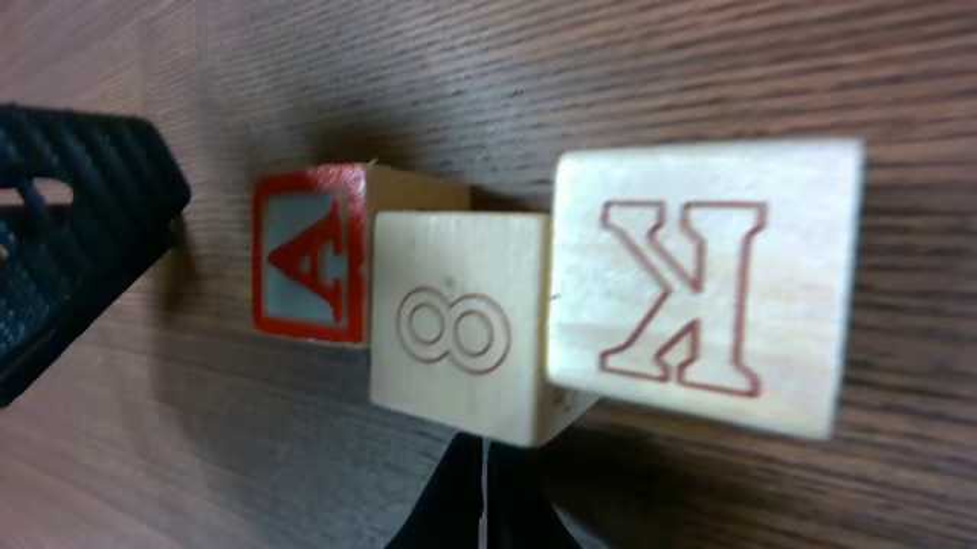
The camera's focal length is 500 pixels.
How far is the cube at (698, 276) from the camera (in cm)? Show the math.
True span ~ 2.8 cm
Opposite edges: (685, 410), (712, 143)
Span in the image = sqrt((712 - 685)**2 + (410 - 143)**2) = 268 px
Distance from the camera = focal length * true span / span in the image = 500 * 2.8 / 268 = 5.2 cm
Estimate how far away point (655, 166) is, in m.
0.05
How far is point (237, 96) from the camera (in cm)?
14.1
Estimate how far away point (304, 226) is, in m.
0.08
